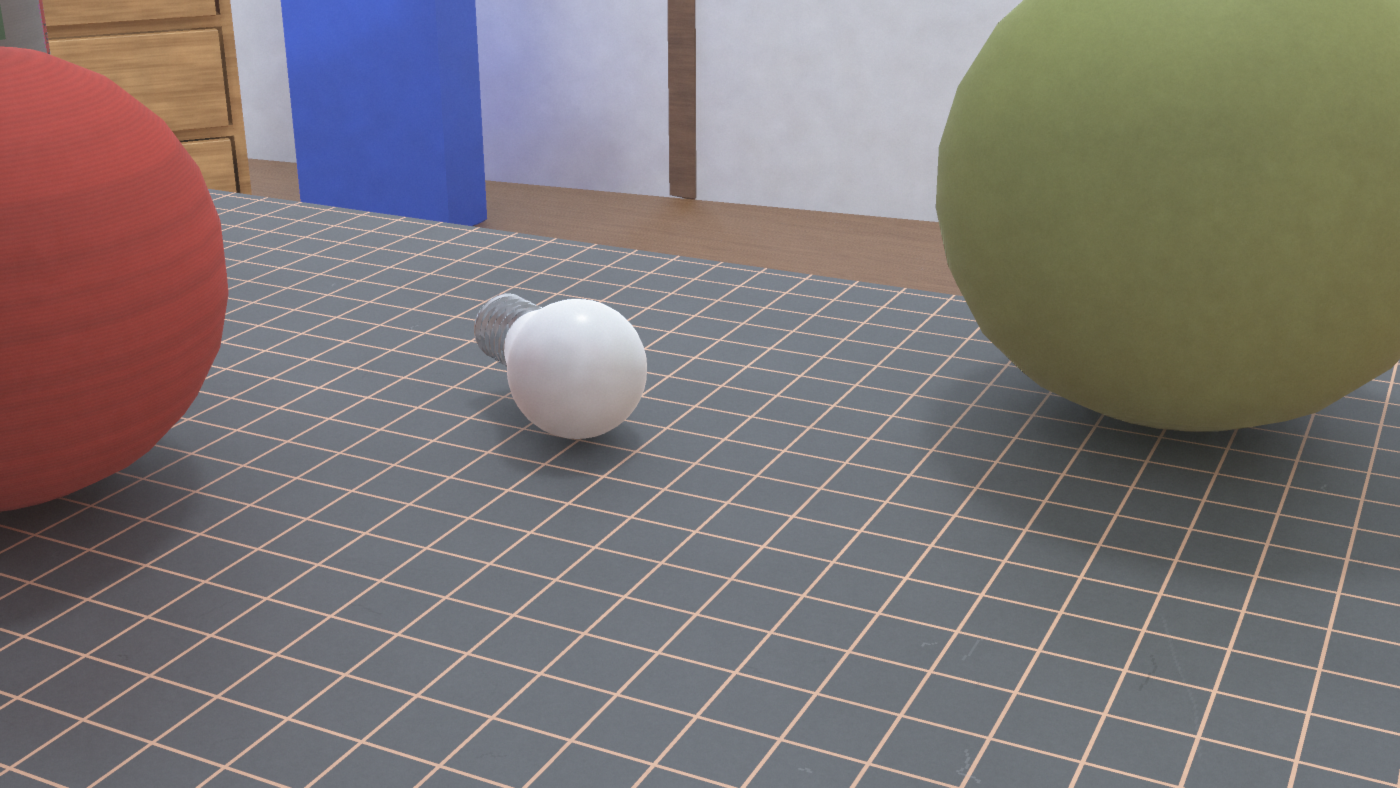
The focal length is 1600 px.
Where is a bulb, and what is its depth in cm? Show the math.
Location: (565, 362)
Endpoints: (499, 362), (646, 374)
Size in pixels = √((646 − 499)² + (374 − 362)²) = 147 px
Actual size ≈ 2.4 cm
Distance from the camera = focal length × actual size / size in pixels = 1600 × 2.4 / 147 = 26.1 cm
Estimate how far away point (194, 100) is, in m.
1.838
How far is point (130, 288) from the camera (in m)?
0.213
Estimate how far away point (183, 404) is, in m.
0.234
